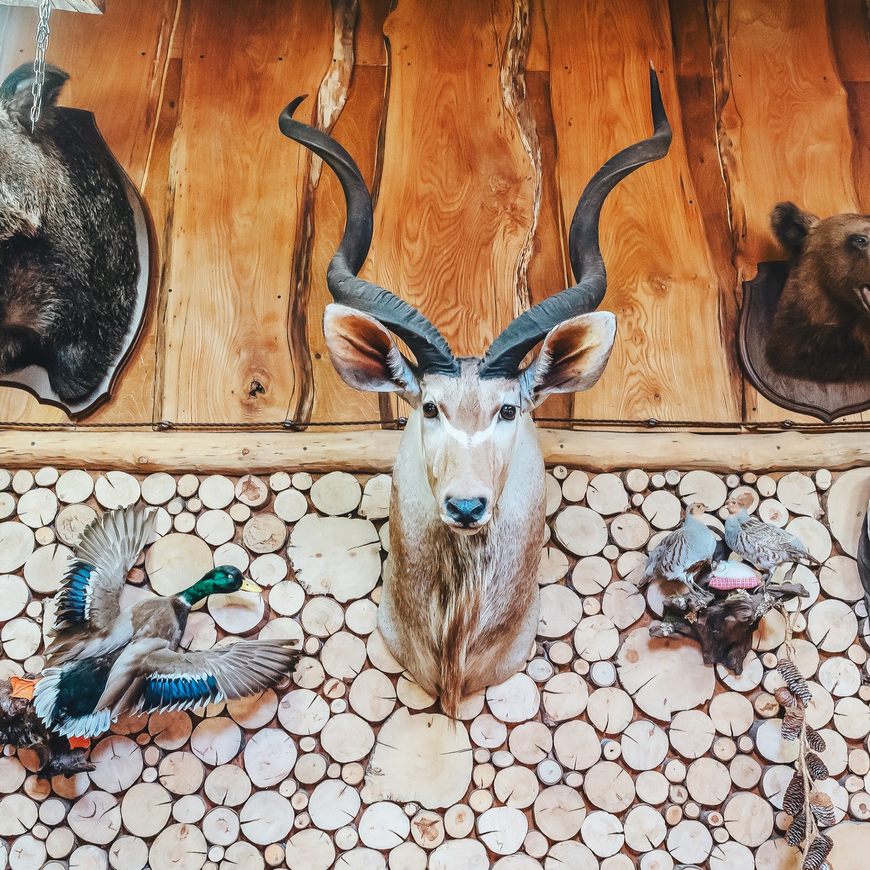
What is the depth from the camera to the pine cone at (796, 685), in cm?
219.3
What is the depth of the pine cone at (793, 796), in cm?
217.4
